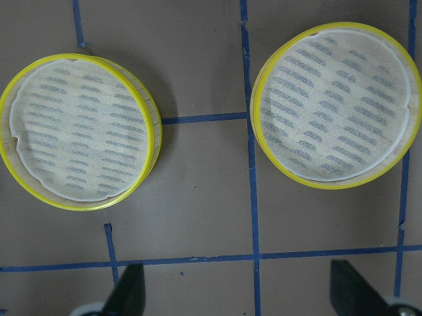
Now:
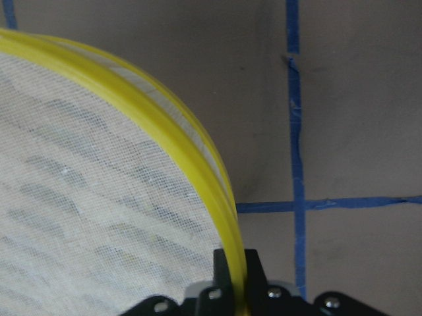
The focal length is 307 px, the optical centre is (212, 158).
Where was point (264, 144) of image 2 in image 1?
[228, 76]
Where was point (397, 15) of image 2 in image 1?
out of view
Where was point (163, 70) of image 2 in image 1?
[168, 31]
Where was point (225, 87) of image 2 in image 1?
[205, 41]
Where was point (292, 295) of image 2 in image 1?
on the gripper
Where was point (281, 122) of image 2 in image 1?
[238, 62]
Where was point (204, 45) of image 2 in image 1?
[192, 15]
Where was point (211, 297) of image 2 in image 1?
on the gripper
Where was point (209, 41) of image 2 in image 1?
[195, 13]
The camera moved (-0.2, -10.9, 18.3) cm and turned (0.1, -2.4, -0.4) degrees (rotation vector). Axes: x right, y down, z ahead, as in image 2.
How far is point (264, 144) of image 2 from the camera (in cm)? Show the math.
In image 1: (228, 76)
Lens distortion: small
With the camera's turn undone = (228, 76) rotated by (-0.1, 2.4, 0.4) degrees = (241, 76)
Parallax in y = 76 - 144 = -68 px
Pixels from centre = 76 - 158 = -82 px
Depth = (focal length × move down - pixels from centre × move ahead) / parallax = (307 × (-10.9) - (-82) × 18.3) / (-68) = (-3346.3 - (-1500.6)) / (-68) = -1845.7 / (-68) = 27.1 cm
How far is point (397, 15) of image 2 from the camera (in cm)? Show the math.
In image 1: out of view, so can't triangulate
Depth by eye ≈ 24.4 cm
